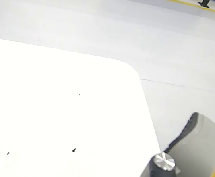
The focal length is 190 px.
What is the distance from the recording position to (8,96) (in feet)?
0.965

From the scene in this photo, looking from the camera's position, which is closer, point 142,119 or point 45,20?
point 142,119

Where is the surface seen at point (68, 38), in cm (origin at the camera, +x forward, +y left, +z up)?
(155.4, 33.0, 40.6)

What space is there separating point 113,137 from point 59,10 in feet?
5.784

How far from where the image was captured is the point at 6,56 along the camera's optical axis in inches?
14.01

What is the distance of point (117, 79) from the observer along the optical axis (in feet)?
1.350

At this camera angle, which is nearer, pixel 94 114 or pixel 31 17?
pixel 94 114

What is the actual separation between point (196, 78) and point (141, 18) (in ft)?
2.904

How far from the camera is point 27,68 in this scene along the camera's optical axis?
1.152 feet

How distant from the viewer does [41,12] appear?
5.559 feet

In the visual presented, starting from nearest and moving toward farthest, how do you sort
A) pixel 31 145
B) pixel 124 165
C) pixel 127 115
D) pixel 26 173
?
pixel 26 173 < pixel 31 145 < pixel 124 165 < pixel 127 115

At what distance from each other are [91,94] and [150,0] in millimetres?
2563

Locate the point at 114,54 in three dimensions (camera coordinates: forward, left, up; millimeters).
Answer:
(1590, -44, 267)

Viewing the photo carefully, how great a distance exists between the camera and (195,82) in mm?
1653

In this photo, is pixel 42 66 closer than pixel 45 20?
Yes

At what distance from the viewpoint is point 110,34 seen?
177.4 centimetres

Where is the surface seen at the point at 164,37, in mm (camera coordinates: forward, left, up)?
(2024, -525, 488)

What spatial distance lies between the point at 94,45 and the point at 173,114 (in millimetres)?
791

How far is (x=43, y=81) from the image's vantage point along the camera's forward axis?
13.53 inches

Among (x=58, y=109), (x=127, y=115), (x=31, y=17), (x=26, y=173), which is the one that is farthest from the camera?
(x=31, y=17)

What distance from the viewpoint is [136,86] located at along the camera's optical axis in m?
0.415

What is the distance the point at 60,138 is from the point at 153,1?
8.839 ft

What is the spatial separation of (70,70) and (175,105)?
1.148 m
